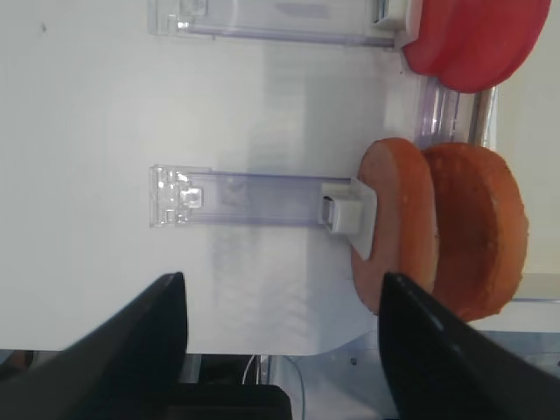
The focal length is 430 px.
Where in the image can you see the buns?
(437, 231)

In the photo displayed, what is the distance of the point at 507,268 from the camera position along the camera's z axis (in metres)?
0.192

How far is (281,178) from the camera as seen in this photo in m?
0.276

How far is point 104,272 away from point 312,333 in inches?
5.76

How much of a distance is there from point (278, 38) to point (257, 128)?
5.5 cm

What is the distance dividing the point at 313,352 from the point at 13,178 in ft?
0.743

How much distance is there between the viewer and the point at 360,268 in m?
0.247

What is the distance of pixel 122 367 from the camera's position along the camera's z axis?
0.076 metres

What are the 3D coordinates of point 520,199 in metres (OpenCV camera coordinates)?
(0.107, 0.004, 0.194)

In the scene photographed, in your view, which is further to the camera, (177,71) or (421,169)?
(177,71)

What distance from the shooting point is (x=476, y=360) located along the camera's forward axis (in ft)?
0.245

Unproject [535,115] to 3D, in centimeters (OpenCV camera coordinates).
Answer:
(16.5, -4.9, 28.0)

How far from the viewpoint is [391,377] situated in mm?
109

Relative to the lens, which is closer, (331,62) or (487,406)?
(487,406)

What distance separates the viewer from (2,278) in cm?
28.0

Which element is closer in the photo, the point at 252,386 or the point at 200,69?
the point at 200,69

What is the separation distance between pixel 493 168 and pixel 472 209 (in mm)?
21

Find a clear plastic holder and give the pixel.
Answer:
(246, 197)

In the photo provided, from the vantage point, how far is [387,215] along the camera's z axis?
206 mm
